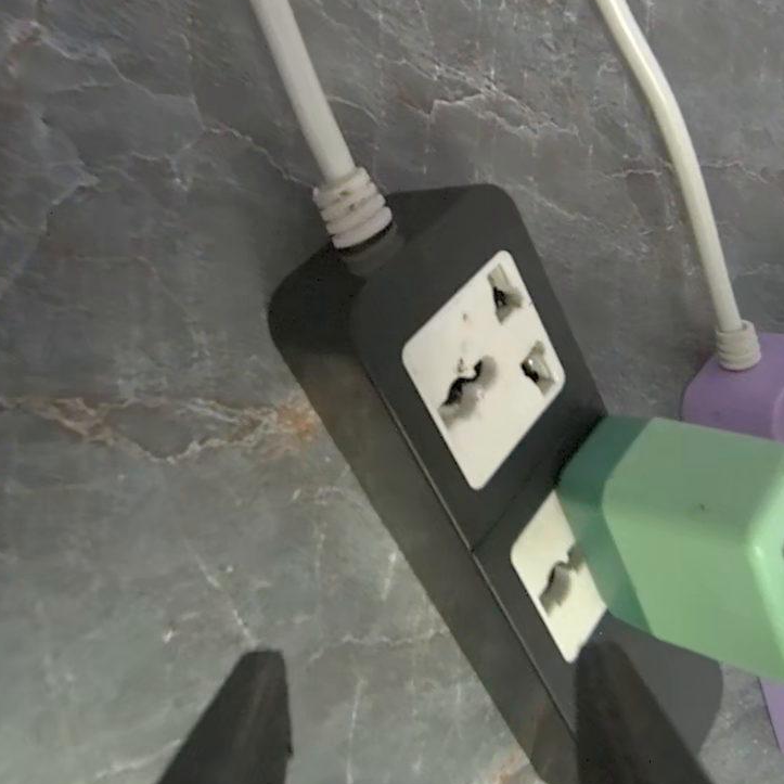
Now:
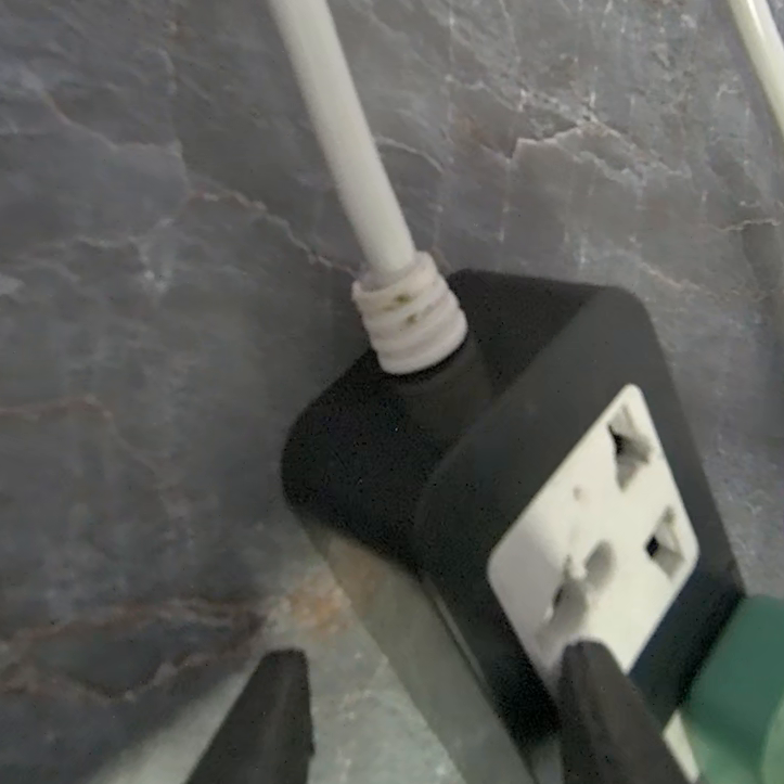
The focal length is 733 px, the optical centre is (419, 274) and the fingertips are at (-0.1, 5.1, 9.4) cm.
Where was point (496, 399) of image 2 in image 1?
[402, 247]
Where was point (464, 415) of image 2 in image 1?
[382, 260]
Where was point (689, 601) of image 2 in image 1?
[559, 412]
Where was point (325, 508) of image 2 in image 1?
[297, 332]
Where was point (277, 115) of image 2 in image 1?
[259, 79]
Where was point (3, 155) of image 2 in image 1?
[87, 99]
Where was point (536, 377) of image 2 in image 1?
[431, 237]
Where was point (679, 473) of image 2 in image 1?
[546, 320]
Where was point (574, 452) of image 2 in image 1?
[461, 289]
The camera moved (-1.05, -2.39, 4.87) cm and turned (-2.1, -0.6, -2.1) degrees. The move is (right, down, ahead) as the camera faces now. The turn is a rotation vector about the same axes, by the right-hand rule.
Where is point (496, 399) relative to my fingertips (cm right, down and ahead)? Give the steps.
In image 1: (402, 247)
Lens distortion: small
Corrected for the turn = (402, 247) rotated by (2.1, 0.6, 2.1) degrees = (411, 220)
Parallax in y = 220 − 399 = -179 px
Pixels from centre = 220 − 274 = -54 px
Depth = (focal length × move down − pixels from centre × move ahead) ÷ parallax = (733 × (-2.39) − (-54) × 4.87) ÷ (-179) = (-1751.87 − (-262.98)) ÷ (-179) = -1488.89 ÷ (-179) = 8.3 cm
Right of the camera = (x − centre x) × depth ÷ focal length = (496 − 419) × 8.3 ÷ 733 = 0.9 cm
Down from the camera = (y − centre y) × depth ÷ focal length = (399 − 274) × 8.3 ÷ 733 = 1.4 cm
From the fingertips = (right, down, depth) − fingertips = (0.9, 1.4, 8.3) − (-0.1, 5.1, 9.4) = (1.0, -3.7, -1.1) cm
Is that point where the fingertips would close? no
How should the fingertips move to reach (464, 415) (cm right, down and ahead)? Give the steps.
In image 1: (382, 260)
Lens distortion: small
Corrected for the turn = (382, 260) rotated by (2.1, 0.6, 2.1) degrees = (391, 232)
Parallax in y = 232 − 415 = -183 px
Pixels from centre = 232 − 274 = -42 px
Depth = (focal length × move down − pixels from centre × move ahead) ÷ parallax = (733 × (-2.39) − (-42) × 4.87) ÷ (-183) = (-1751.87 − (-204.54)) ÷ (-183) = -1547.33 ÷ (-183) = 8.5 cm
Right of the camera = (x − centre x) × depth ÷ focal length = (464 − 419) × 8.5 ÷ 733 = 0.5 cm
Down from the camera = (y − centre y) × depth ÷ focal length = (415 − 274) × 8.5 ÷ 733 = 1.6 cm
From the fingertips = (right, down, depth) − fingertips = (0.5, 1.6, 8.5) − (-0.1, 5.1, 9.4) = (0.6, -3.5, -0.9) cm
Is that point where the fingertips would close? no
